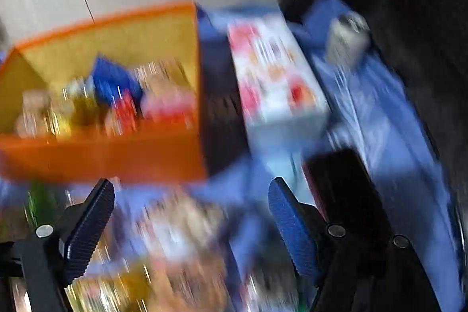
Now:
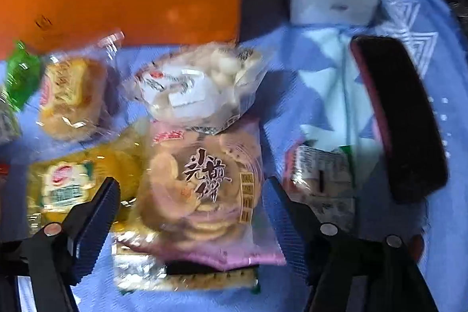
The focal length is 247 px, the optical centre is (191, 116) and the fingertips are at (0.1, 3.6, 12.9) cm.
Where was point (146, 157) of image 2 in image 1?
[151, 280]
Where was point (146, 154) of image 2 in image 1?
[151, 279]
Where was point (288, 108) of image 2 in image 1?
[248, 229]
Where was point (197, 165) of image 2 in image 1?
[184, 284]
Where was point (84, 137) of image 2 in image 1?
[104, 260]
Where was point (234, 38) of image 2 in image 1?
[205, 177]
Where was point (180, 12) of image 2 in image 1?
[161, 166]
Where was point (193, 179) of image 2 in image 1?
[182, 294]
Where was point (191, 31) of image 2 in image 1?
[171, 176]
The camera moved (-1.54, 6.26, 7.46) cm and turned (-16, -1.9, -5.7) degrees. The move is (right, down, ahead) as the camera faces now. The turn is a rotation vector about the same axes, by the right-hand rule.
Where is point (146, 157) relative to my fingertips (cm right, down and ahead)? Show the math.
In image 1: (151, 280)
Lens distortion: too large to triangulate
Depth by eye ≈ 14.7 cm
Right of the camera = (x - centre x) × depth / focal length = (146 - 191) × 14.7 / 247 = -2.7 cm
Down from the camera = (y - centre y) × depth / focal length = (157 - 116) × 14.7 / 247 = 2.4 cm
Offset = (right, down, depth) - fingertips = (-2.7, 2.4, 14.7) - (0.1, 3.6, 12.9) = (-2.8, -1.2, 1.8) cm
Is that point where the fingertips would close? no
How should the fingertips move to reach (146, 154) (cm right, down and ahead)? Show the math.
In image 1: (151, 279)
Lens distortion: too large to triangulate
Depth by eye ≈ 14.7 cm
Right of the camera = (x - centre x) × depth / focal length = (146 - 191) × 14.7 / 247 = -2.7 cm
Down from the camera = (y - centre y) × depth / focal length = (154 - 116) × 14.7 / 247 = 2.3 cm
Offset = (right, down, depth) - fingertips = (-2.7, 2.3, 14.7) - (0.1, 3.6, 12.9) = (-2.8, -1.3, 1.8) cm
Is that point where the fingertips would close? no
